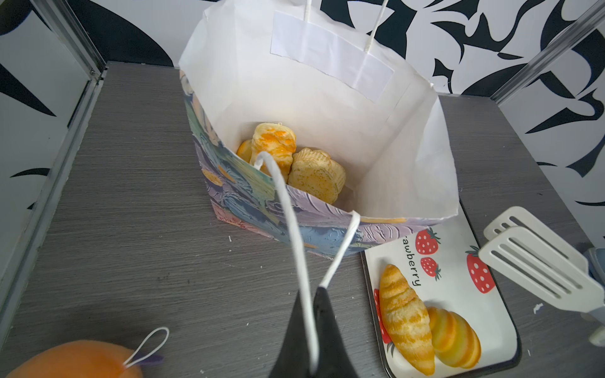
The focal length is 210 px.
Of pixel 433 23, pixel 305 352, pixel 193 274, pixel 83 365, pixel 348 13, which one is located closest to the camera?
pixel 305 352

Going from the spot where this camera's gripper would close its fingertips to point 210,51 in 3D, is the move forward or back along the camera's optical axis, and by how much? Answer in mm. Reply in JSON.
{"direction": "forward", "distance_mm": 82}

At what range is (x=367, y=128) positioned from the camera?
0.27 metres

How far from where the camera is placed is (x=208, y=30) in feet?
0.55

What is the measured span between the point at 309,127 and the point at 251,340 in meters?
0.29

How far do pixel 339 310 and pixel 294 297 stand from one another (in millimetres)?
76

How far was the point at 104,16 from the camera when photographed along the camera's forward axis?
0.41m

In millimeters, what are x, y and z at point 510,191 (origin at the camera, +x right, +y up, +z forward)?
(523, -24, 549)

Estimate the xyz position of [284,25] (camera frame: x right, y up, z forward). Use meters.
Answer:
(-0.025, 0.147, 0.213)

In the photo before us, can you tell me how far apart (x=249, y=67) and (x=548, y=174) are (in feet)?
2.99

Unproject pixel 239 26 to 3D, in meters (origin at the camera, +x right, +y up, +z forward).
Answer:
(-0.068, 0.143, 0.208)

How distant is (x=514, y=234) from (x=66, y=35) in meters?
0.76

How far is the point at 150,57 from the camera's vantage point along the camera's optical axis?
1.569 feet

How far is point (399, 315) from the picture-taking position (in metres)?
0.31

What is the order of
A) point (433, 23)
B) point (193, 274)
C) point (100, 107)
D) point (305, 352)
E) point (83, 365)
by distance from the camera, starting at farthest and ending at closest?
point (433, 23) > point (100, 107) > point (193, 274) > point (83, 365) > point (305, 352)

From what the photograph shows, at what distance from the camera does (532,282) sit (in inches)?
8.43

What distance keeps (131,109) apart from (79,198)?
0.18 m

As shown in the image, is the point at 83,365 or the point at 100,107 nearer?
the point at 83,365

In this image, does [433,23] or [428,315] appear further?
[433,23]

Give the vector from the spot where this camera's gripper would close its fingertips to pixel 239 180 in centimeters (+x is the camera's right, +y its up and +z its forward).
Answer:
(-5.3, 5.2, 7.0)

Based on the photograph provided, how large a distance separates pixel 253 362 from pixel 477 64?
2.888 feet

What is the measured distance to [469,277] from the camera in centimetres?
40.6

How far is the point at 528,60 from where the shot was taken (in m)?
0.65

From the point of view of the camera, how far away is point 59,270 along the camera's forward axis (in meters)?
0.28

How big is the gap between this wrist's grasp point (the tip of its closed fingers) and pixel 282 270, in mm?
267

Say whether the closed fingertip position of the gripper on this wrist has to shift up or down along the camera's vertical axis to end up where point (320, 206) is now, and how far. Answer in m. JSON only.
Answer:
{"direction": "up", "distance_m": 0.036}
